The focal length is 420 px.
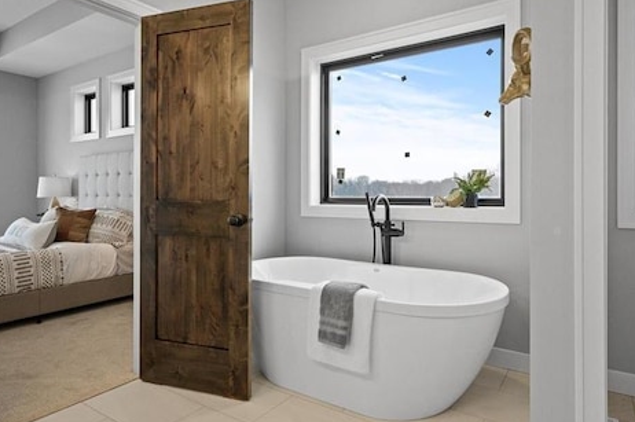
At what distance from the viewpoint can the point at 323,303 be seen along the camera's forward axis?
2138 millimetres

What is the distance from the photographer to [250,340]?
2.32 m

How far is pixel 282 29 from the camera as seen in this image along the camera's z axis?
3.52 metres

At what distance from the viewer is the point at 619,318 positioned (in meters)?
2.22

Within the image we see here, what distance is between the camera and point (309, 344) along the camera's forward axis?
2199 mm

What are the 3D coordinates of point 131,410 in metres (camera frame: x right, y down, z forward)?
(-0.93, 1.00, 2.26)

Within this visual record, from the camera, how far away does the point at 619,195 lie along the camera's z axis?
2.17 m

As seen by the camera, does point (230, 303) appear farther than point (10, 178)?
No

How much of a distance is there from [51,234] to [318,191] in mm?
2701

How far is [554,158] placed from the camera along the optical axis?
1421mm

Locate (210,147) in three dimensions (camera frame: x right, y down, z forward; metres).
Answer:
(-0.59, -0.36, 2.40)

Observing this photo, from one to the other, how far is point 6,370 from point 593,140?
11.2 feet

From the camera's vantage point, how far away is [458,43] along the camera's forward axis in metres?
2.87

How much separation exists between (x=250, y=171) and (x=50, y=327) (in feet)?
8.51

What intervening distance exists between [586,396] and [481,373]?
120 cm

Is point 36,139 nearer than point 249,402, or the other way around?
point 249,402

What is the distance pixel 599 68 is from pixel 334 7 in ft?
7.83

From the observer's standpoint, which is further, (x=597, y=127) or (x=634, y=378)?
(x=634, y=378)

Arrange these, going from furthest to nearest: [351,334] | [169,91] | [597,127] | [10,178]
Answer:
[10,178] > [169,91] > [351,334] > [597,127]

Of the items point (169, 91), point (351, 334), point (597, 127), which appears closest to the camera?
point (597, 127)

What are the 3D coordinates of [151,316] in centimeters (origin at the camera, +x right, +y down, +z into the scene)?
(-96, 62, 260)

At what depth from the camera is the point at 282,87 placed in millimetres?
3520

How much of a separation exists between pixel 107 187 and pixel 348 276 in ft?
11.8
